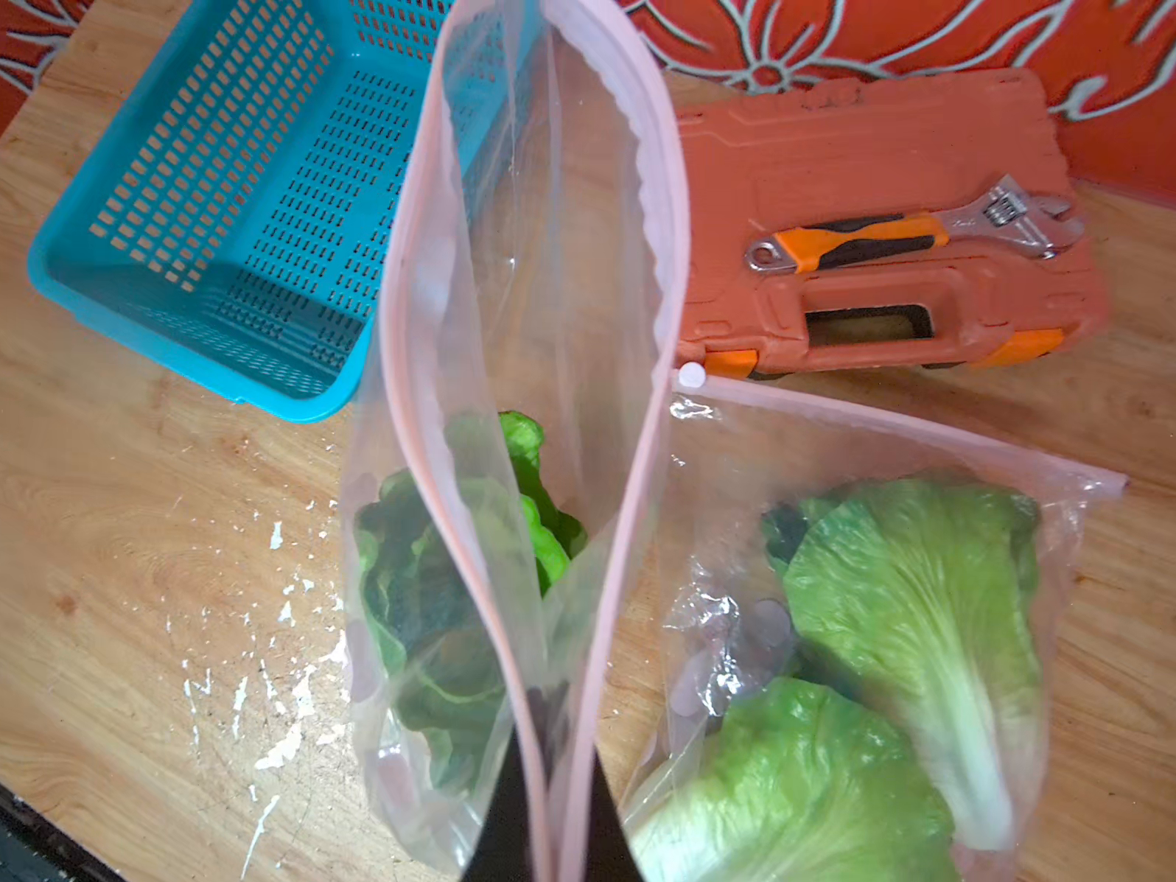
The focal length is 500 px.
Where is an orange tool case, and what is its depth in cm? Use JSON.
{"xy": [848, 149], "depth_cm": 34.4}
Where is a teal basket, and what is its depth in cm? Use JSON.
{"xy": [214, 234], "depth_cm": 42.8}
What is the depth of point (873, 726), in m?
0.236
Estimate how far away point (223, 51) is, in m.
0.393
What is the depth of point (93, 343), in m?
0.444
